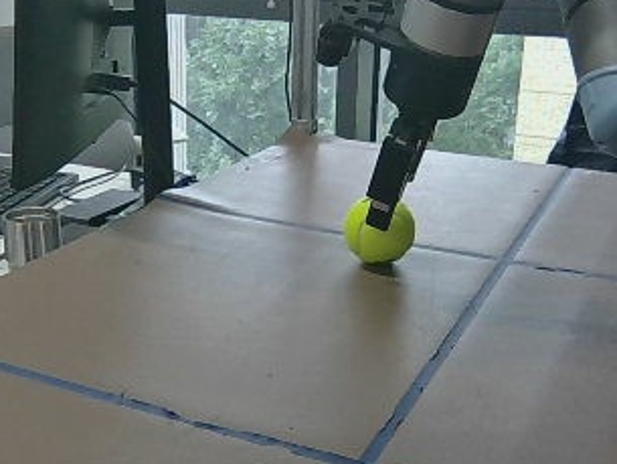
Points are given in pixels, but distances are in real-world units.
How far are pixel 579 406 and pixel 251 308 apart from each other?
11.01 inches

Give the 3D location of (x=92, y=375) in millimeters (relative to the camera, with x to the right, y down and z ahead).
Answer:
(-156, 104, 675)

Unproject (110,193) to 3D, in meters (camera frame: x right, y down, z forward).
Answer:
(-0.290, -0.056, 1.365)

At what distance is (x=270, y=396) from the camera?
25.88 inches

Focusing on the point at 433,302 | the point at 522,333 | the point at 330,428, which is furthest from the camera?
the point at 433,302

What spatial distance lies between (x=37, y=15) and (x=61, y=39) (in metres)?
0.084

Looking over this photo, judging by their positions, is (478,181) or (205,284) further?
(478,181)

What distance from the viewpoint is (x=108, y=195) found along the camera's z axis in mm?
1348

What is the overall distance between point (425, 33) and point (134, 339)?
32.9 centimetres

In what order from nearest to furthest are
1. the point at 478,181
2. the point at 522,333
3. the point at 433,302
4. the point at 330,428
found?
the point at 330,428 → the point at 522,333 → the point at 433,302 → the point at 478,181

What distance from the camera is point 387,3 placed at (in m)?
0.769

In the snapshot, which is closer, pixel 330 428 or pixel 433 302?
pixel 330 428

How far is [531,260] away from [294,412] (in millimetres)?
388

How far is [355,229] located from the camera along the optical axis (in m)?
0.887

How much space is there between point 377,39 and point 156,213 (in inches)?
15.38

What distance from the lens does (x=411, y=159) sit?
31.87 inches

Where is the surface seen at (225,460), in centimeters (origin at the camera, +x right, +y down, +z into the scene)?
(-5.1, 14.0, 57.7)

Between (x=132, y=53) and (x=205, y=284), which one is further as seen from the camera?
(x=132, y=53)

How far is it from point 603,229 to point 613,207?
0.097m

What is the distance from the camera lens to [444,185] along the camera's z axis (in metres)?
1.188

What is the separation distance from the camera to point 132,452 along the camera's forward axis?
58.1 centimetres

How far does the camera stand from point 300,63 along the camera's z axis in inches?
53.95

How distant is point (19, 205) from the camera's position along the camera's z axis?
1273 millimetres
